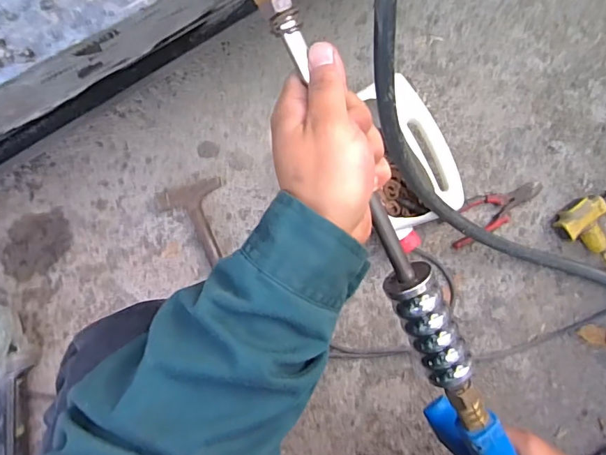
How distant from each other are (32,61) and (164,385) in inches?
8.04

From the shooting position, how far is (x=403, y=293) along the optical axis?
35.3 centimetres

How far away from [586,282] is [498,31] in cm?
45.5

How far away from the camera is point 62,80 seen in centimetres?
33.9

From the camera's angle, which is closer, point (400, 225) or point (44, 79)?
point (44, 79)

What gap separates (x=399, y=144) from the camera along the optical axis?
543mm

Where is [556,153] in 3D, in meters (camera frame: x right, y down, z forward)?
(0.437, -0.126, 0.744)

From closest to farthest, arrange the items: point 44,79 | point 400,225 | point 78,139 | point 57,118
point 44,79 → point 57,118 → point 400,225 → point 78,139

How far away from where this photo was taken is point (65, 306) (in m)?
0.72

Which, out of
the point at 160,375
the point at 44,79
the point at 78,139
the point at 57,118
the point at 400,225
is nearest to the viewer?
the point at 160,375

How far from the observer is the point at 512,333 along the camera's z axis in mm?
717

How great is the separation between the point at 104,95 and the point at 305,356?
0.957 ft

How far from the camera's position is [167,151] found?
734 mm

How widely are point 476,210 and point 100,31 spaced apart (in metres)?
0.60

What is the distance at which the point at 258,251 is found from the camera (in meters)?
0.28

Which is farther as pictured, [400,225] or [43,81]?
[400,225]

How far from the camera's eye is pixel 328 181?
10.65 inches

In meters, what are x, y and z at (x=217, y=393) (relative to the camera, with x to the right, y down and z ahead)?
(-0.047, 0.096, 0.278)

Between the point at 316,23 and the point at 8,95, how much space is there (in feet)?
1.83

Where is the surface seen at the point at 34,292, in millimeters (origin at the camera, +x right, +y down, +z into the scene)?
(-379, 94, 723)

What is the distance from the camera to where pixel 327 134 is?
0.882 ft

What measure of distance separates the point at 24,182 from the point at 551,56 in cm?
86.9

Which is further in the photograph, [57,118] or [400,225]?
[400,225]
